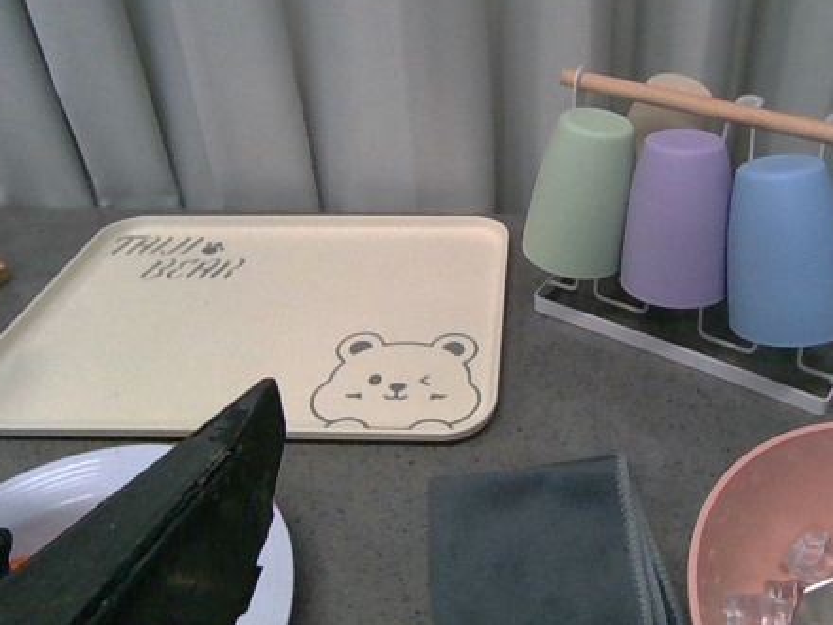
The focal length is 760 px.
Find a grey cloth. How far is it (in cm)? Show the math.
Location: (549, 580)
Edges: (431, 587), (660, 559)
Size in pixels = √((660 - 431)² + (587 - 559)²) = 231 px
Physical size ≈ 12.2 cm
Distance from the camera = focal length × physical size / size in pixels = 760 × 12.2 / 231 = 40.1 cm
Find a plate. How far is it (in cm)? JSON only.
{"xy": [42, 502], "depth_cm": 42.0}
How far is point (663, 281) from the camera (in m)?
0.508
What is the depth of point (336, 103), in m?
0.699
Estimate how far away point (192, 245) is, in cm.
70.2
